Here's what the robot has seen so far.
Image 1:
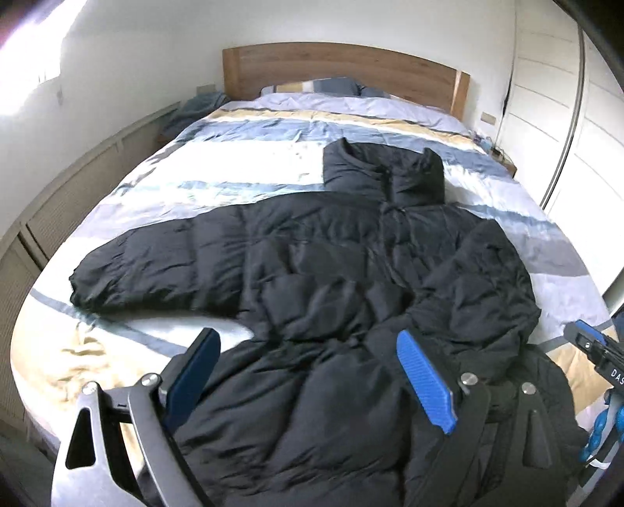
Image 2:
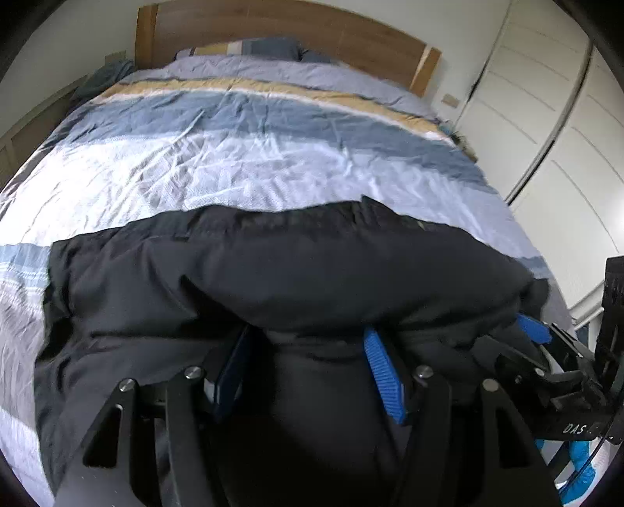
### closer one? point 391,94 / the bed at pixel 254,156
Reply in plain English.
Between point 391,94 and the bed at pixel 254,156, the one closer to the camera is the bed at pixel 254,156.

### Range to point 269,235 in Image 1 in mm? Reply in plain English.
From the look of it, point 269,235 in Image 1 is 366mm from the camera.

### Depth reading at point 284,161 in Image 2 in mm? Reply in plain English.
The distance between the lens and point 284,161 in Image 2 is 411mm.

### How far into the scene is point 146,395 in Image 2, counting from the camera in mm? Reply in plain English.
The camera is separated from point 146,395 in Image 2 by 61mm.

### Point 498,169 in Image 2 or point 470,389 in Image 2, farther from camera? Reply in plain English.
Comparing how far point 498,169 in Image 2 and point 470,389 in Image 2 are from the camera, the farther is point 498,169 in Image 2.

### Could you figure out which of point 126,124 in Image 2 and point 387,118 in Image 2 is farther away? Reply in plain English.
Out of point 126,124 in Image 2 and point 387,118 in Image 2, the one further from the camera is point 387,118 in Image 2.

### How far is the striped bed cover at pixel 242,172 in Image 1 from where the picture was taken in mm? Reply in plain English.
The striped bed cover at pixel 242,172 in Image 1 has a depth from the camera of 598mm.

